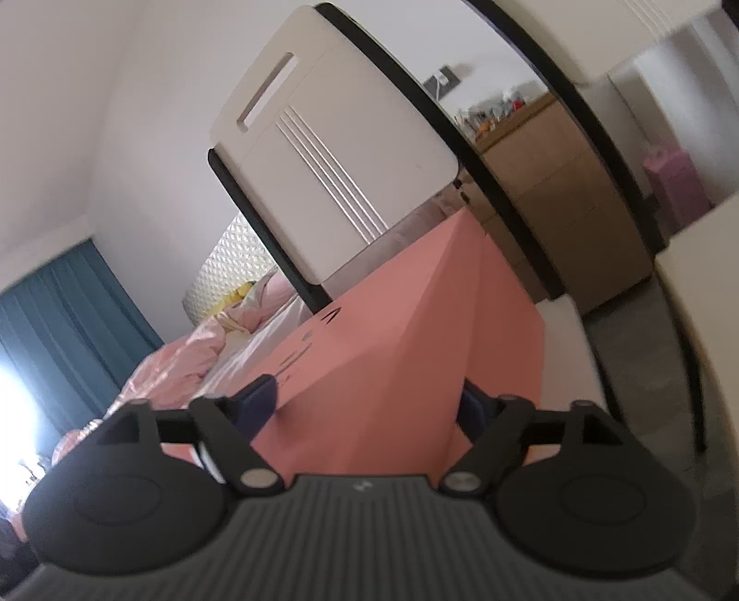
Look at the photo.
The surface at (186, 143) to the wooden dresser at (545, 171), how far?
around 1.80 meters

